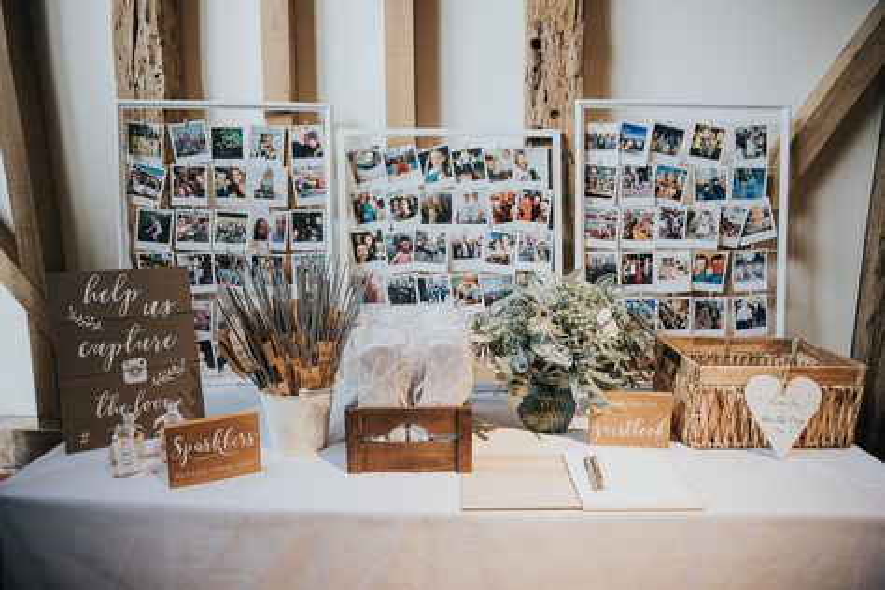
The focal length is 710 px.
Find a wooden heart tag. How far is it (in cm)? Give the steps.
Pixel: (783, 409)
Edge pixels: (775, 378), (788, 450)
Span in pixels = √((788 - 775)² + (450 - 378)²) = 73 px
Physical span ≈ 14.5 cm
Distance from the camera = focal length · physical span / span in pixels = 710 · 14.5 / 73 = 141.0 cm
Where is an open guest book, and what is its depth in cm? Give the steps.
Pixel: (630, 480)
Edge pixels: (566, 465), (702, 503)
Span in pixels = √((702 - 566)² + (503 - 465)²) = 141 px
Physical span ≈ 26.1 cm
Distance from the camera = focal length · physical span / span in pixels = 710 · 26.1 / 141 = 131.4 cm
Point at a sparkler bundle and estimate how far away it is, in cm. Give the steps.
Pixel: (288, 325)
Edge pixels: (228, 361), (363, 279)
Span in pixels = √((363 - 228)² + (361 - 279)²) = 158 px
Physical span ≈ 31.4 cm
Distance from the camera = focal length · physical span / span in pixels = 710 · 31.4 / 158 = 141.1 cm
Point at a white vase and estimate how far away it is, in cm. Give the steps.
Pixel: (297, 421)
Edge pixels: (271, 441), (331, 396)
Span in pixels = √((331 - 271)² + (441 - 396)²) = 75 px
Physical span ≈ 15.0 cm
Distance from the camera = focal length · physical span / span in pixels = 710 · 15.0 / 75 = 142.0 cm
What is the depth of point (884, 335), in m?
1.76
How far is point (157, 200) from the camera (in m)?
1.78
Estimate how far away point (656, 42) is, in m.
1.79
